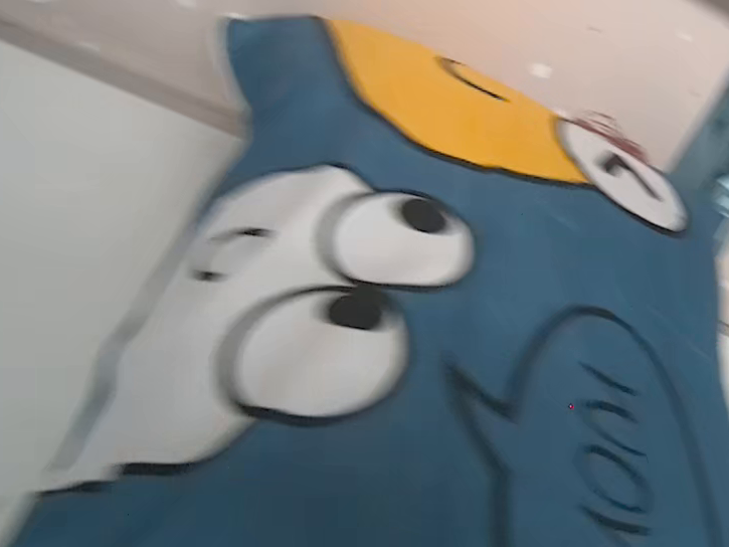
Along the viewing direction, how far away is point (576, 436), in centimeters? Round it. 26 cm
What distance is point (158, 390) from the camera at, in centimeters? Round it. 26 cm
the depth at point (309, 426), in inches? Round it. 9 in
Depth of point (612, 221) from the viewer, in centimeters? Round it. 35 cm
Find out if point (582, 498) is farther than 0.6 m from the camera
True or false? false
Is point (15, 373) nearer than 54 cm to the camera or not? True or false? true
